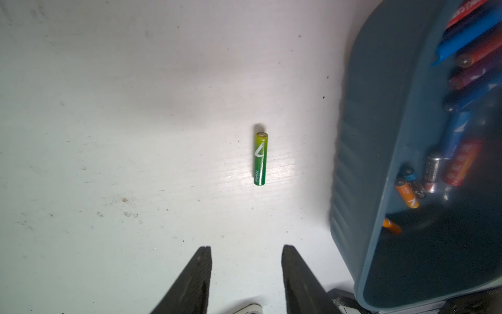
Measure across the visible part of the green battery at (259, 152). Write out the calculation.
True size ≈ 4.4 cm
Opposite edges: (258, 185), (261, 132)
Apparent size = √((261 − 258)² + (185 − 132)²) = 53 px
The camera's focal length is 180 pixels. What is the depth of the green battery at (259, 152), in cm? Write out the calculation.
Depth = focal length × true size / apparent size = 180 × 4.4 / 53 = 14.9 cm
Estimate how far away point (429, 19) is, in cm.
6.4
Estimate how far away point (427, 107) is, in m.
0.15
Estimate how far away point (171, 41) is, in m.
0.11
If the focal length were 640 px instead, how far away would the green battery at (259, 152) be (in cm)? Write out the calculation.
Depth = focal length × true size / apparent size = 640 × 4.4 / 53 = 53.1 cm
